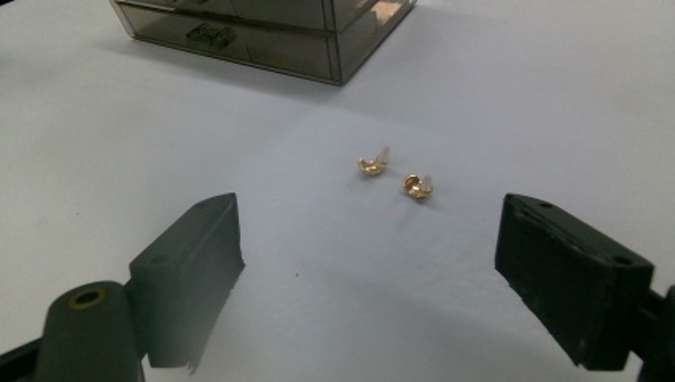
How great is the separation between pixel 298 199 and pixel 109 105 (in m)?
0.18

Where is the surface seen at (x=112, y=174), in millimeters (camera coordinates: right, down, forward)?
(-135, -10, 207)

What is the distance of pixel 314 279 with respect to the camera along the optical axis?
147 mm

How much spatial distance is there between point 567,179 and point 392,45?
156 millimetres

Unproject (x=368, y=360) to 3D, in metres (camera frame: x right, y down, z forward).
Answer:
(0.011, 0.061, 0.124)

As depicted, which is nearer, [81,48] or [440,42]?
[440,42]

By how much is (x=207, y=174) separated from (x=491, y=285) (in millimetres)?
154

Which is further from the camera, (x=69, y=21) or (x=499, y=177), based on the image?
(x=69, y=21)

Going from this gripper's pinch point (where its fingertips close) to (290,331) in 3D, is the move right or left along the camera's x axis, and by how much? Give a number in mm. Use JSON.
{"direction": "left", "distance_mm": 27}

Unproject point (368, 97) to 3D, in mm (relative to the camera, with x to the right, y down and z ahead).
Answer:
(20, -59, 222)

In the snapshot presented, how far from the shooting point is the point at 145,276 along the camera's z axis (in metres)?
0.06

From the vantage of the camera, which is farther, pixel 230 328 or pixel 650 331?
pixel 230 328

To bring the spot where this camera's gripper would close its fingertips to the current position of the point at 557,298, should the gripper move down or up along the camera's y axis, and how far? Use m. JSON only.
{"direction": "down", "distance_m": 0.017}

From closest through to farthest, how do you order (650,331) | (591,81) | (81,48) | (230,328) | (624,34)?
(650,331)
(230,328)
(591,81)
(624,34)
(81,48)

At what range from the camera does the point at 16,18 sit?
0.40 meters

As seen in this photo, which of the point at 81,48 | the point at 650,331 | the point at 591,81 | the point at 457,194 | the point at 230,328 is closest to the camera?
the point at 650,331

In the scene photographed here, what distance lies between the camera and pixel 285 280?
148mm

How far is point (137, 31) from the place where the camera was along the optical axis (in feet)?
1.01

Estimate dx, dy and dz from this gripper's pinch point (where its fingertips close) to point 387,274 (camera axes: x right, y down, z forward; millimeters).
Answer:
(12, 28, 32)

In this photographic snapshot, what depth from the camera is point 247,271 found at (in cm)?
15.4

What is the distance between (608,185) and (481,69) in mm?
107

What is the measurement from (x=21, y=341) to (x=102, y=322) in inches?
5.26

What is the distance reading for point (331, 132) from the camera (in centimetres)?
20.5

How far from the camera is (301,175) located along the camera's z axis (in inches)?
7.33

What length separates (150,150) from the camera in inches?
8.52

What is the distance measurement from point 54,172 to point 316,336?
199mm

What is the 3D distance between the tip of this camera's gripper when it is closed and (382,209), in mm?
55
